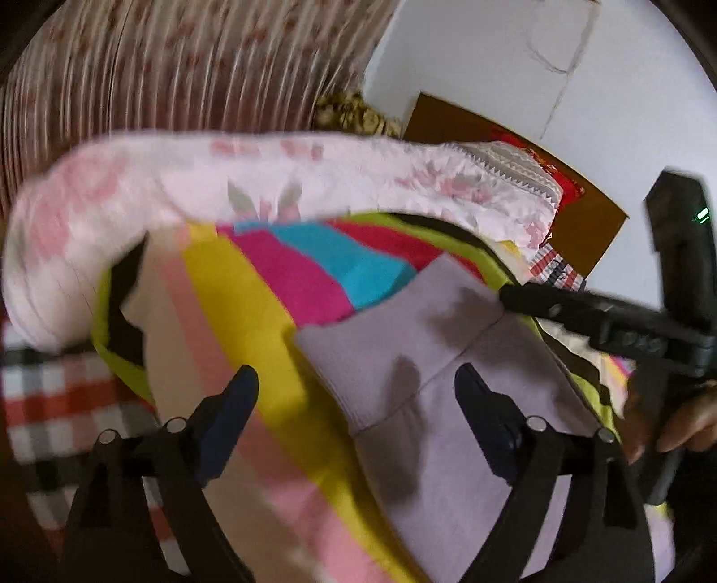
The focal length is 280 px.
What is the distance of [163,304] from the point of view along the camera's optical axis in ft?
0.515

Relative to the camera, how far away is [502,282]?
0.775 feet

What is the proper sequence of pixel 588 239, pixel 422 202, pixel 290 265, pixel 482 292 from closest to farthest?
pixel 482 292, pixel 290 265, pixel 422 202, pixel 588 239

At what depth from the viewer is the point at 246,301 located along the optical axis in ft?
0.517

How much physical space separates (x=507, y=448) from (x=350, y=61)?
2105 millimetres

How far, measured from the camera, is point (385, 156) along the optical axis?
928 mm

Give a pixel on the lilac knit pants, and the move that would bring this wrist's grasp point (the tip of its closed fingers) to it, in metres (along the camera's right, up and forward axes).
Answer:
(448,404), offset (0.046, -0.019, -0.005)

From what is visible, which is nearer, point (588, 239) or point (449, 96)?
point (588, 239)

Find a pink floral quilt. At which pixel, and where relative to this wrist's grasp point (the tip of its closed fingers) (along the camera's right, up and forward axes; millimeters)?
[224,180], offset (-192, 204, 217)

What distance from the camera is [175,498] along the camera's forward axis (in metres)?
0.040

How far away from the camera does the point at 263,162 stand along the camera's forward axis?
15.70 inches

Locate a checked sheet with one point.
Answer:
(41, 404)

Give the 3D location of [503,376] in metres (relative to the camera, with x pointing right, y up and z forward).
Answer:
(0.087, -0.047, 0.143)

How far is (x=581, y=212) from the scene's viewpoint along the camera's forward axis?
1053 mm

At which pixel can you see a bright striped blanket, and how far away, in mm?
(251, 314), 152 mm

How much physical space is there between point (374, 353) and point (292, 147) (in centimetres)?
69.8

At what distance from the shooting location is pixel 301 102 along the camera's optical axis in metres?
1.397

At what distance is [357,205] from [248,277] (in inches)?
12.78

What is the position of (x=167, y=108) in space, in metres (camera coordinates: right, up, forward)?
(-0.913, 0.905, 0.867)

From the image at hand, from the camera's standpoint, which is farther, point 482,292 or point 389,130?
point 389,130

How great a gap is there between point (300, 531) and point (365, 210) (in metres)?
0.450

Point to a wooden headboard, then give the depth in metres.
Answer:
[585,226], 1.063 metres
